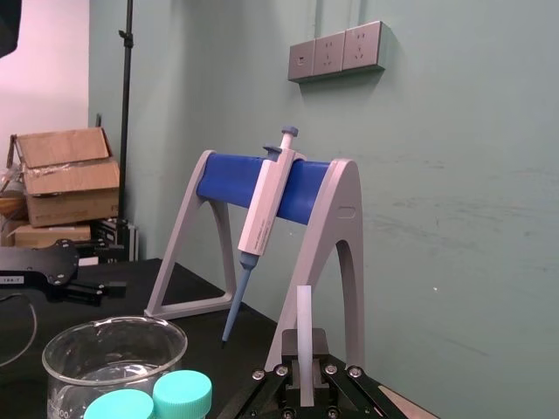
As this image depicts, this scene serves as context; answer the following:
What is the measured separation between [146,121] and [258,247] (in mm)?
1505

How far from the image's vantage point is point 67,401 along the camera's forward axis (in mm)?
206

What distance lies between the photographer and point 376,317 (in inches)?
29.79

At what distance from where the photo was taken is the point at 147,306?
0.586 m

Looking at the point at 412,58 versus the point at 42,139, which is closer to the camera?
the point at 412,58

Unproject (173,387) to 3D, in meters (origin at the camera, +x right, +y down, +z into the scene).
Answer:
(-0.064, 0.101, 0.200)

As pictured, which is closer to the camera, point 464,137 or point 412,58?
point 464,137

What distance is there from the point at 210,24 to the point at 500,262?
46.15 inches

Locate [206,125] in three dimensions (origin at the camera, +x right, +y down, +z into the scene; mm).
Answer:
(-278, -328, 1253)

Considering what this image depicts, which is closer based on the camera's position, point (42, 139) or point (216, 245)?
point (216, 245)

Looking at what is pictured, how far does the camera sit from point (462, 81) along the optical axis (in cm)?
61.7

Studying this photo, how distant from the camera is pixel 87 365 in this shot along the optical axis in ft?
0.870

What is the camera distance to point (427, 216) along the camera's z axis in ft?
2.194

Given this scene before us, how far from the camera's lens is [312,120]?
2.889 ft

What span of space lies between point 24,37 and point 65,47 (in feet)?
0.707

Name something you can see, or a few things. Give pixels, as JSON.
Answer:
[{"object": "rod", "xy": [303, 332]}]

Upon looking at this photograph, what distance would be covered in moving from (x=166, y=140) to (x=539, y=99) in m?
1.329

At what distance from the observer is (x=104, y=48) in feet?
6.856
